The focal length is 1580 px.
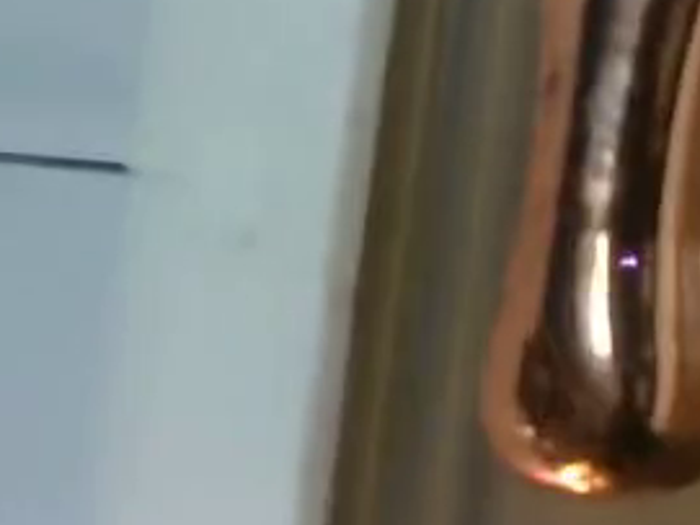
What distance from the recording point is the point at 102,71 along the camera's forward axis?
16.15 inches

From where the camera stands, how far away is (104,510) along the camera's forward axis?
18.36 inches

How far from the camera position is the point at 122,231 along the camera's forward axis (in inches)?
17.38

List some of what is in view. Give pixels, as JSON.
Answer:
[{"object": "copper knob", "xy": [641, 156]}]

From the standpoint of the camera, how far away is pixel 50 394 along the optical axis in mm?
445

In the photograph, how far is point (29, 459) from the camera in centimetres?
44.7

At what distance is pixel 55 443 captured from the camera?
0.451 meters

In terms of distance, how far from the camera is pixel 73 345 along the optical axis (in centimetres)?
44.5
